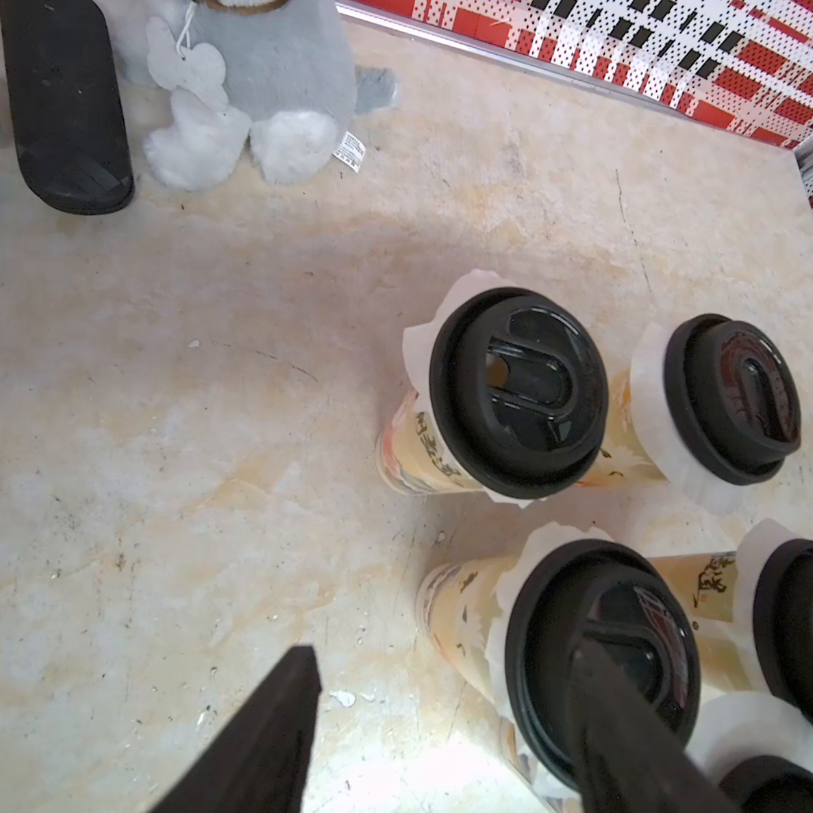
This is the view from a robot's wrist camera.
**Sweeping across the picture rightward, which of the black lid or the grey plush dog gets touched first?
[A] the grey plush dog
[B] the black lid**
A

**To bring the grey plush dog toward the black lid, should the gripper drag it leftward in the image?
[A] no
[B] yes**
A

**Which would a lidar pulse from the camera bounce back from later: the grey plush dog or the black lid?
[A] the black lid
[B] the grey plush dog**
B

